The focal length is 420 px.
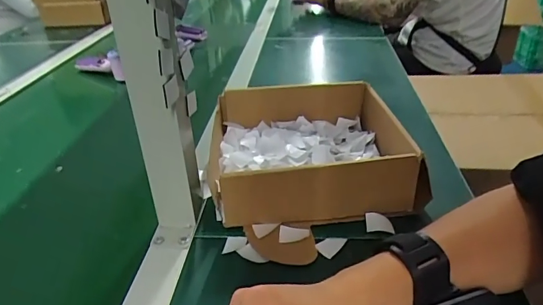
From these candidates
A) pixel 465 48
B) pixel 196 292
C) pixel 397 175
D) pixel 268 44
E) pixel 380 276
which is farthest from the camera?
pixel 465 48

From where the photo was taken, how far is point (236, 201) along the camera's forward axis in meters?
0.414

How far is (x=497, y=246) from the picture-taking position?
326mm

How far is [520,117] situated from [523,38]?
2.097 metres

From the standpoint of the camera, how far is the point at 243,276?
1.253ft

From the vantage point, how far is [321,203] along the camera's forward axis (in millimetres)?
426

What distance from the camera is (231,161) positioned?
0.478 meters

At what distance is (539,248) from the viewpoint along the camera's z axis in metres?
0.324

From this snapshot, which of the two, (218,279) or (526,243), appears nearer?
(526,243)

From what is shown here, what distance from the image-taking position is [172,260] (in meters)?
0.405

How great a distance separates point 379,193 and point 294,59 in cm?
66.5

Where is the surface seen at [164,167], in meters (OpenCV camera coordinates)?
(-0.105, 0.014, 0.407)

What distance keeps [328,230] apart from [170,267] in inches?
6.29

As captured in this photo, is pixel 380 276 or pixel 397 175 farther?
pixel 397 175

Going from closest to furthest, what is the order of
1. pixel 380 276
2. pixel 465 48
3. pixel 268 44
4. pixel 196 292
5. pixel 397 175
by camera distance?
1. pixel 380 276
2. pixel 196 292
3. pixel 397 175
4. pixel 268 44
5. pixel 465 48

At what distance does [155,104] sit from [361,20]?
2.800ft

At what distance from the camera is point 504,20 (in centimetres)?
122.6

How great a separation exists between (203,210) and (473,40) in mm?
1064

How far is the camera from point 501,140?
0.796 metres

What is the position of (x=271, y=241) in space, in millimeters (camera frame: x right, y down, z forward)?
(0, 88, 411)

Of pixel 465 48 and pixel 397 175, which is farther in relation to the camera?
pixel 465 48

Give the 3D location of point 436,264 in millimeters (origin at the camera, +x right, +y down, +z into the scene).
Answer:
(124, 84, 313)

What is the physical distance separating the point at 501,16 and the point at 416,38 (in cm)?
23.2
